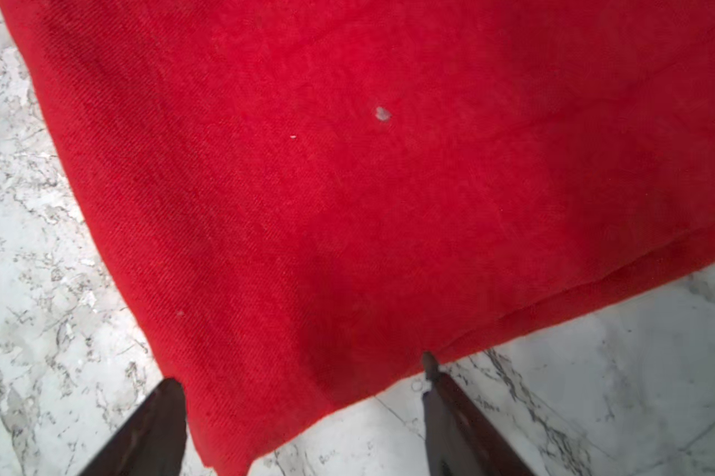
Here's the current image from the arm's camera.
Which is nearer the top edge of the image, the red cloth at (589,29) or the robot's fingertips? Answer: the red cloth at (589,29)
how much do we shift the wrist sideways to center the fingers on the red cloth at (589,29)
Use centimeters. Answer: right: 11.4 cm
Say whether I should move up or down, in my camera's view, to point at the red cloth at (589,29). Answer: up
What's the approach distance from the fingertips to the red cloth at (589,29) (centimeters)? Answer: 10.0 cm
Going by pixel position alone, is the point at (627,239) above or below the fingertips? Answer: above
